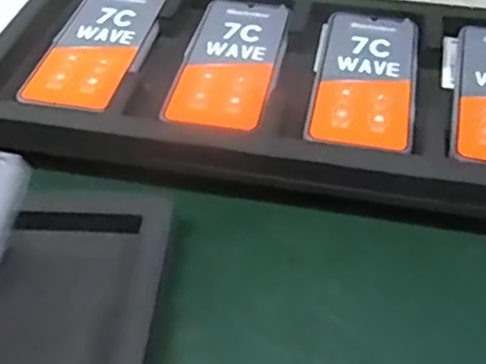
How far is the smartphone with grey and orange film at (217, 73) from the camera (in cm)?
53.0
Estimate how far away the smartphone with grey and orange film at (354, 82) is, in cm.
51.7
